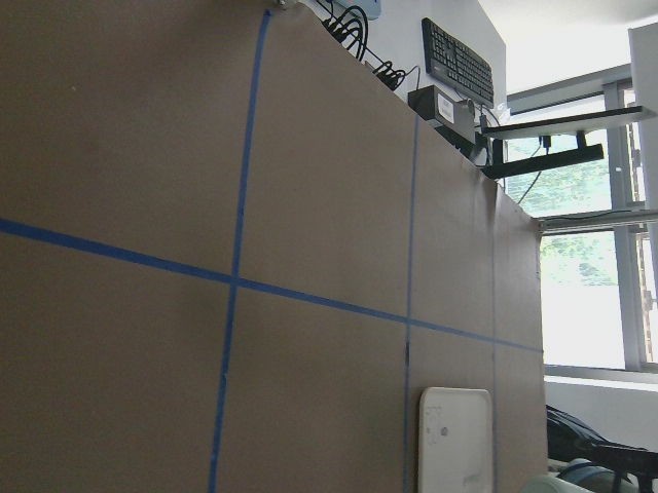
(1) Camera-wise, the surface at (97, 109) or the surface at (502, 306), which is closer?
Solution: the surface at (97, 109)
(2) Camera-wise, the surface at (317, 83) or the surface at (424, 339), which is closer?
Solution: the surface at (317, 83)
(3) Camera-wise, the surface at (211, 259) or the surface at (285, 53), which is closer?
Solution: the surface at (211, 259)
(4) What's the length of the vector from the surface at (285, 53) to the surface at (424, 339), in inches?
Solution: 21.3 inches
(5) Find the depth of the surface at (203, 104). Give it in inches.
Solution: 20.8 inches
